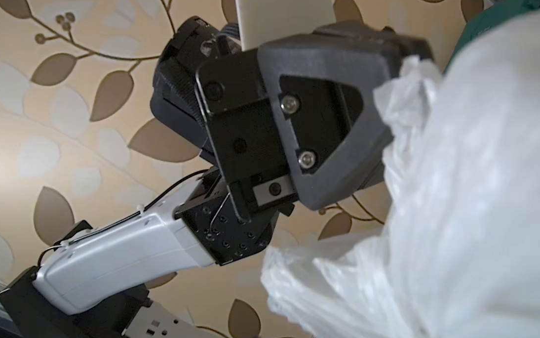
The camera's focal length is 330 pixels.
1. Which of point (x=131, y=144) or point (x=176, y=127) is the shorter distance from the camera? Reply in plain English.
Pretty sure it's point (x=176, y=127).
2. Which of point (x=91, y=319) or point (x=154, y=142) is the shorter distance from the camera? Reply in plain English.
Pretty sure it's point (x=91, y=319).
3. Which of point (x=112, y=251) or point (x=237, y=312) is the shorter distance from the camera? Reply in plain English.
Pretty sure it's point (x=112, y=251).
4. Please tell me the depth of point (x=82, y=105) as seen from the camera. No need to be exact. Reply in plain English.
Looks like 708mm.
